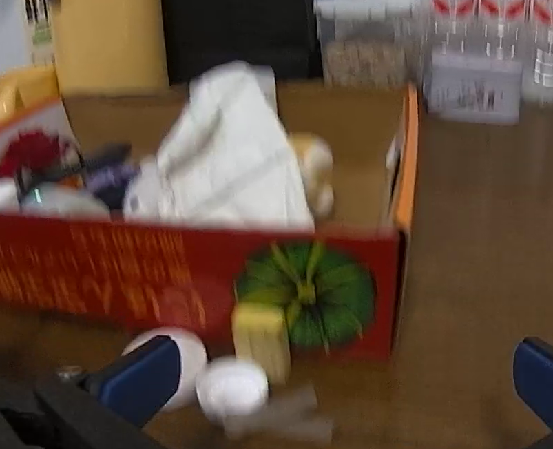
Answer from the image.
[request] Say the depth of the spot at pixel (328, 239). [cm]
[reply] 19.0 cm.
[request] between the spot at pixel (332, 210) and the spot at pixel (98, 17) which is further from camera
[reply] The spot at pixel (98, 17).
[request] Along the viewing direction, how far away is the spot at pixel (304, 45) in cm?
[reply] 57.9 cm.
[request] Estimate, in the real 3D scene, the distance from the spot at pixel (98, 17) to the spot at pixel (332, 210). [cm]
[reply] 36.3 cm.
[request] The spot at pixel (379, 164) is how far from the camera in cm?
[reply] 40.7 cm.
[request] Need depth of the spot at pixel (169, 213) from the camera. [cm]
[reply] 27.3 cm.
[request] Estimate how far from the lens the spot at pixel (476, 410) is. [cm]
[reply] 19.1 cm.
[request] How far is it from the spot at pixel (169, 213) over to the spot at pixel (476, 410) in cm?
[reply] 18.2 cm.
